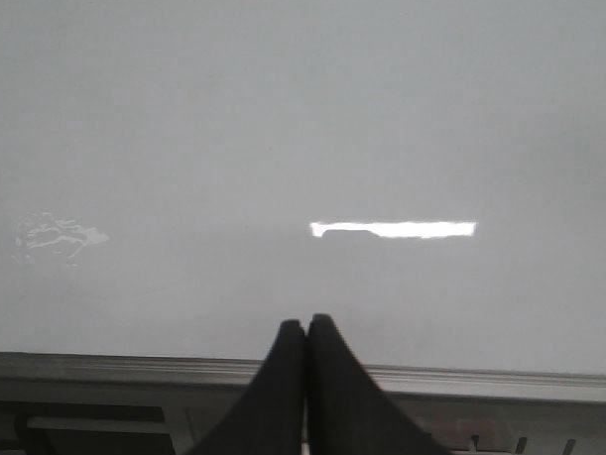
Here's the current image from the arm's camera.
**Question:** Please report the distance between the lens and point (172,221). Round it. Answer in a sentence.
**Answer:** The camera's distance to point (172,221) comes out to 14 inches.

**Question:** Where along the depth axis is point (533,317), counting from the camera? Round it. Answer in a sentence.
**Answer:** From the lens, point (533,317) is about 13 inches away.

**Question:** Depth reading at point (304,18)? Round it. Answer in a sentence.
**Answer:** Along the camera's viewing axis, point (304,18) is 13 inches out.

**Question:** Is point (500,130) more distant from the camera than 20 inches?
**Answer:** No.

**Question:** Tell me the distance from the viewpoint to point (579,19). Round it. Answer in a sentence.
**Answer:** In camera coordinates, point (579,19) has a depth of 12 inches.

